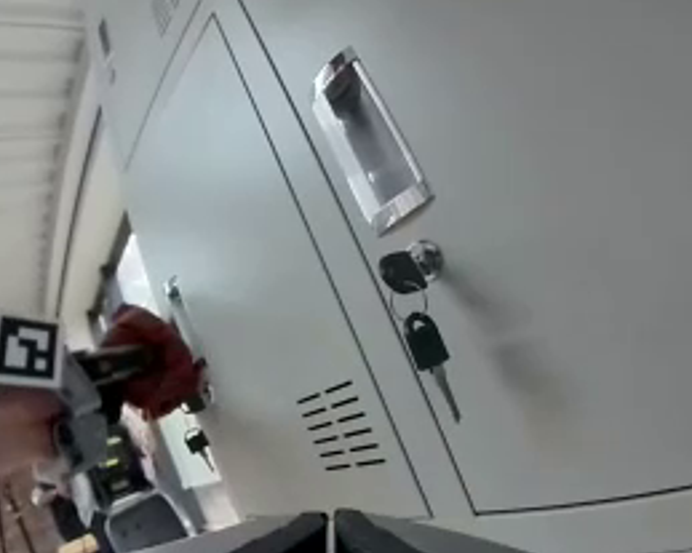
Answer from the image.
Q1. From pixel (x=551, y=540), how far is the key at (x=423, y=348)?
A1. 13.2 centimeters.

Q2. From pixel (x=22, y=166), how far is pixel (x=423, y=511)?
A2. 254.1 centimeters.

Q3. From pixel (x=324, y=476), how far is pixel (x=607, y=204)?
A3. 27.4 centimeters.

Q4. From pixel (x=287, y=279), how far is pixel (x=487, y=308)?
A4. 15.2 centimeters.

